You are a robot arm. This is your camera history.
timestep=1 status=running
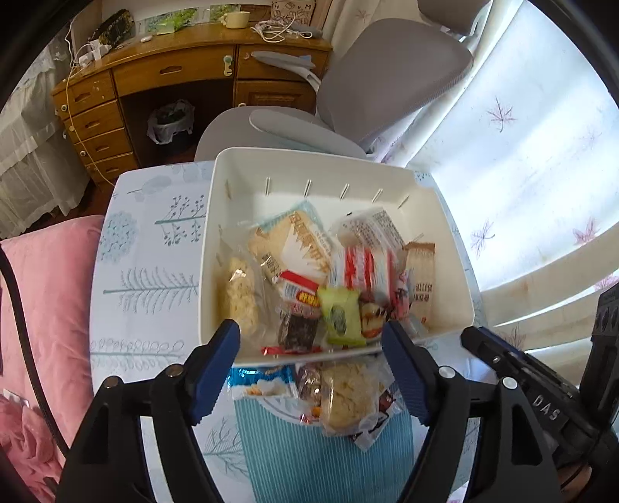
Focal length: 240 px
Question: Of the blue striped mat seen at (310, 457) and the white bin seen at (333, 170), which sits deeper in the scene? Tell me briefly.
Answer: The white bin lies farther out.

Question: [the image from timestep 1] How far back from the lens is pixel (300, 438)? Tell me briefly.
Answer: It's about 0.228 m away.

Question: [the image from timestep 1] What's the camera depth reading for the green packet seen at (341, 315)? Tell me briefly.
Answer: Depth: 0.254 m.

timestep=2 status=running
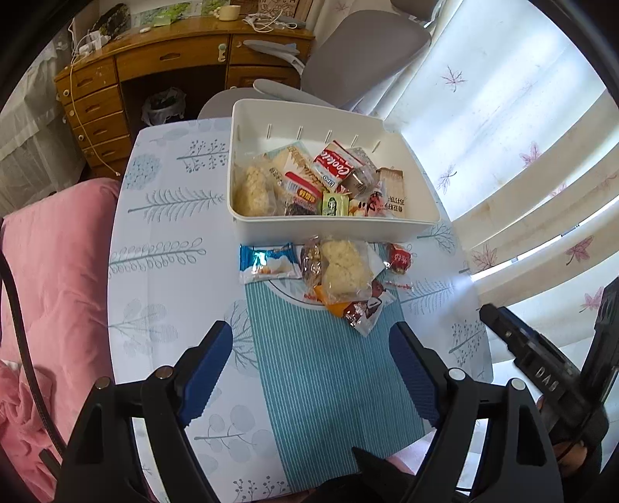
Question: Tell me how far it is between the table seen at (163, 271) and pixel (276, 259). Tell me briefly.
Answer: approx 0.156 m

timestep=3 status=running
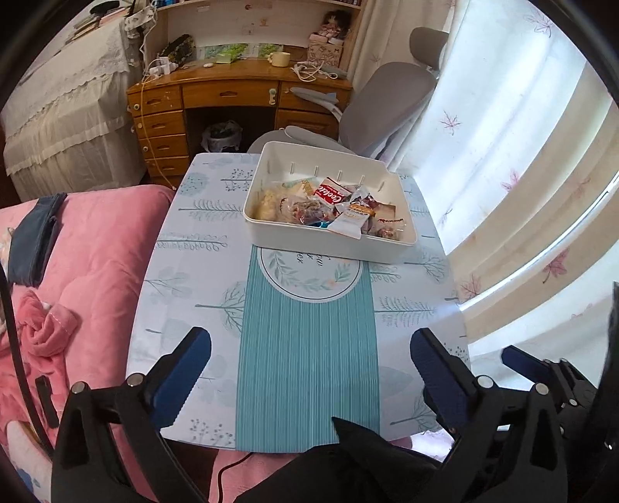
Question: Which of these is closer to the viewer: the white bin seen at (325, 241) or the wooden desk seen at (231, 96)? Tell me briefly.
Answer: The white bin.

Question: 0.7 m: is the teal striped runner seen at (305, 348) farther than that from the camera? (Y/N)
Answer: N

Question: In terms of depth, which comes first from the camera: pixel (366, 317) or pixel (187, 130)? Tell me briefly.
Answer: The closer one is pixel (366, 317).

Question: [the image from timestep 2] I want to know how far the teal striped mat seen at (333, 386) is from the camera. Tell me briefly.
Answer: Maybe 0.281 m.

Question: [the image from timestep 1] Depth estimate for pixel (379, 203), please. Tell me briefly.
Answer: Pixel (379, 203) sits about 0.385 m away.

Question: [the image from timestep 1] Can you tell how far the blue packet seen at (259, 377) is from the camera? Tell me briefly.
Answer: 0.229 m from the camera.

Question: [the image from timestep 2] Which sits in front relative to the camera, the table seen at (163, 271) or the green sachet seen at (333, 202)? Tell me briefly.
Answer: Pretty sure it's the table.

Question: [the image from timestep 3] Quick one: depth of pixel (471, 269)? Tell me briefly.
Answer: Pixel (471, 269) sits about 0.424 m away.

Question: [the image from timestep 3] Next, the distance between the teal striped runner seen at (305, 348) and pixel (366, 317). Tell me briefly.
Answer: roughly 0.123 m

